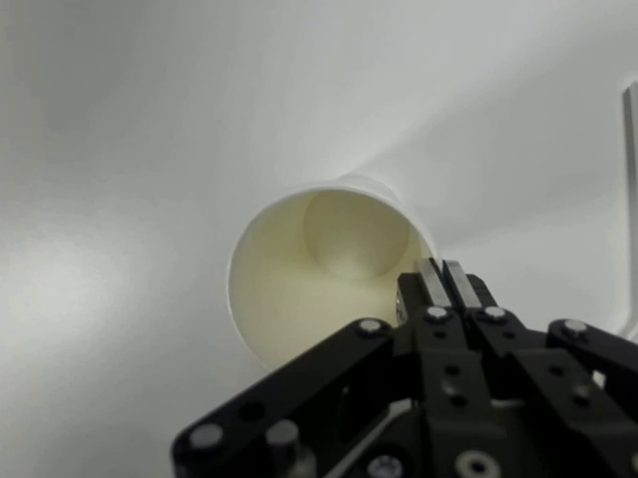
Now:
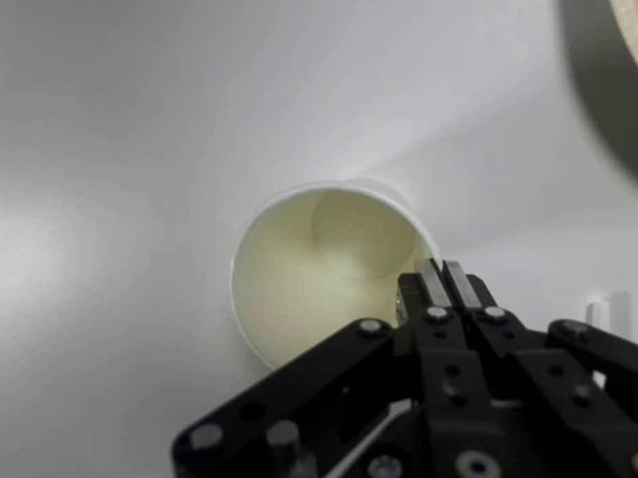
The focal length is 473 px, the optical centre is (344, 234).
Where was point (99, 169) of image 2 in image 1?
[74, 44]
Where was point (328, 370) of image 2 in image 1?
on the gripper
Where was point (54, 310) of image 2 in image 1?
[55, 218]
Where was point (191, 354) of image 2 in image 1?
[195, 242]
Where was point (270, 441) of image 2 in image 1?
on the gripper
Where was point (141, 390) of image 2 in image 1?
[151, 295]
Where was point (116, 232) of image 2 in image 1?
[100, 114]
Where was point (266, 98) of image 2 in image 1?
out of view
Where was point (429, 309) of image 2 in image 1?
on the gripper
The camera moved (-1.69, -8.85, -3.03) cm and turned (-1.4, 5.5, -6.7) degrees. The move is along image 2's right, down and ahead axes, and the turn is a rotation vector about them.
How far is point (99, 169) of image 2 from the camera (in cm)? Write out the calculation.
In image 1: (74, 44)
Lens distortion: small
Corrected for the turn = (74, 44) rotated by (1.4, -5.5, 6.7) degrees = (34, -17)
Shift in y = -17 - 169 = -186 px
Pixels from centre = -17 - 234 = -251 px
Depth = (focal length * move down - pixels from centre * move ahead) / shift = (473 * (-8.85) - (-251) * (-3.03)) / (-186) = (-4186.05 - 760.53) / (-186) = -4946.58 / (-186) = 26.6 cm
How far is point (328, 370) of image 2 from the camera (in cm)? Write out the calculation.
In image 1: it moves with the camera, so can't triangulate
Estimated depth ~ 10.2 cm
